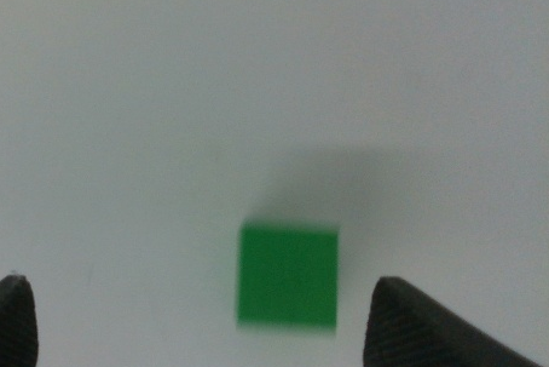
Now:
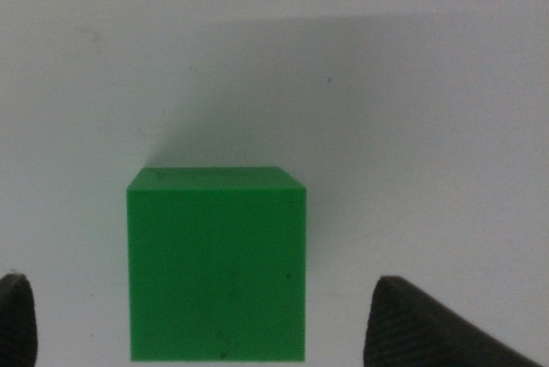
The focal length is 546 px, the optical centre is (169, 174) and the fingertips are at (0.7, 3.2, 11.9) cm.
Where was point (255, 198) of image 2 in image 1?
[310, 237]
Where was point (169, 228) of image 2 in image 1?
[262, 252]
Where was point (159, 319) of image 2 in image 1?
[254, 301]
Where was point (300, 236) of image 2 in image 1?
[333, 261]
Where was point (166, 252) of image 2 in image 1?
[259, 265]
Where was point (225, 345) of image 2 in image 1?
[291, 320]
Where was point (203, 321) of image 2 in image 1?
[279, 304]
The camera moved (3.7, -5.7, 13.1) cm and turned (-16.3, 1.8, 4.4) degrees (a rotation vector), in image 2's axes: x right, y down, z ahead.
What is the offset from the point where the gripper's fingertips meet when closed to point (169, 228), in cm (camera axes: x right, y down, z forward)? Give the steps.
Same point in image 1: (262, 252)
Lens distortion: small
Without the rotation = (262, 252) rotated by (16.3, -1.8, -4.4) degrees = (244, 89)
Shift in y = 89 − 228 = -139 px
Pixels from centre = 89 − 174 = -85 px
Depth = (focal length × move down − pixels from centre × move ahead) ÷ shift = (546 × (-5.7) − (-85) × 13.1) ÷ (-139) = (-3112.2 − (-1113.5)) ÷ (-139) = -1998.7 ÷ (-139) = 14.4 cm
Right of the camera = (x − centre x) × depth ÷ focal length = (169 − 169) × 14.4 ÷ 546 = 0.0 cm
Down from the camera = (y − centre y) × depth ÷ focal length = (228 − 174) × 14.4 ÷ 546 = 1.4 cm
From the fingertips = (right, down, depth) − fingertips = (0.0, 1.4, 14.4) − (0.7, 3.2, 11.9) = (-0.7, -1.8, 2.5) cm
Between the fingers? no
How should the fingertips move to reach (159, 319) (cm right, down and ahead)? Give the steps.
Same point in image 1: (254, 301)
Lens distortion: small
Without the rotation = (254, 301) rotated by (16.3, -1.8, -4.4) degrees = (238, 137)
Shift in y = 137 − 319 = -182 px
Pixels from centre = 137 − 174 = -37 px
Depth = (focal length × move down − pixels from centre × move ahead) ÷ shift = (546 × (-5.7) − (-37) × 13.1) ÷ (-182) = (-3112.2 − (-484.7)) ÷ (-182) = -2627.5 ÷ (-182) = 14.4 cm
Right of the camera = (x − centre x) × depth ÷ focal length = (159 − 169) × 14.4 ÷ 546 = -0.3 cm
Down from the camera = (y − centre y) × depth ÷ focal length = (319 − 174) × 14.4 ÷ 546 = 3.8 cm
From the fingertips = (right, down, depth) − fingertips = (-0.3, 3.8, 14.4) − (0.7, 3.2, 11.9) = (-1.0, 0.6, 2.5) cm
Between the fingers? no
